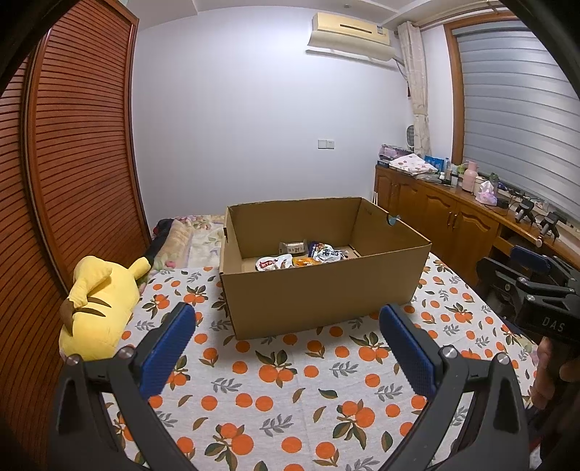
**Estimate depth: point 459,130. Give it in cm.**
135.2

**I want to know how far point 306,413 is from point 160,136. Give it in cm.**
226.2

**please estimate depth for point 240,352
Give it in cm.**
27.7

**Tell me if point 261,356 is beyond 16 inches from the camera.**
no

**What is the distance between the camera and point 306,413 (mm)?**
196

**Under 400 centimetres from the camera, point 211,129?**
yes

